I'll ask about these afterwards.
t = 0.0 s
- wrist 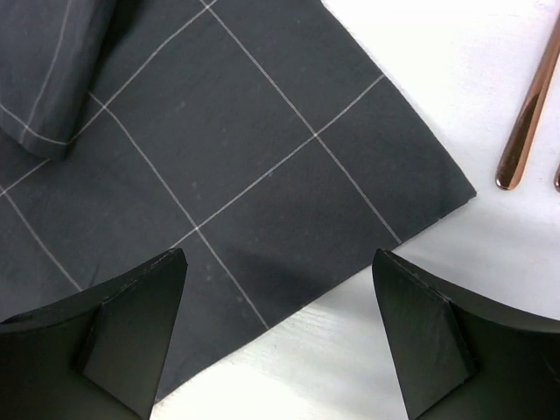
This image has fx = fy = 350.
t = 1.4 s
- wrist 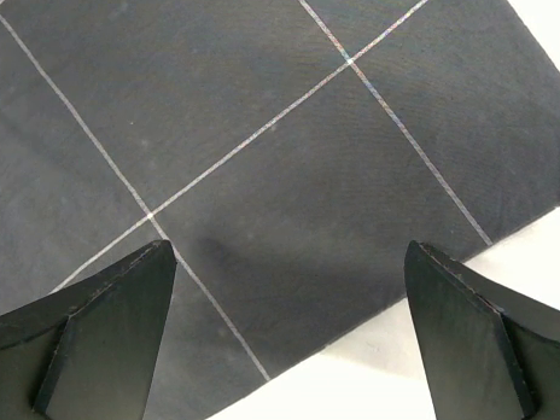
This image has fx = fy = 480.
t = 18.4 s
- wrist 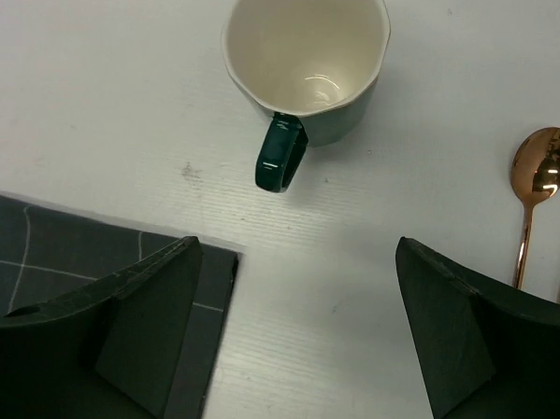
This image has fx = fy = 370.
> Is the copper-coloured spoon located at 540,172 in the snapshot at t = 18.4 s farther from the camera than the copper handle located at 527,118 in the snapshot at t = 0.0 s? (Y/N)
Y
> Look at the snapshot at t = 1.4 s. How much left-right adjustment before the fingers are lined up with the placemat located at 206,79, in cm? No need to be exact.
3 centimeters to the left
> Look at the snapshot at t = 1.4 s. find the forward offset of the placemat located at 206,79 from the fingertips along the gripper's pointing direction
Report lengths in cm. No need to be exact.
5 centimeters
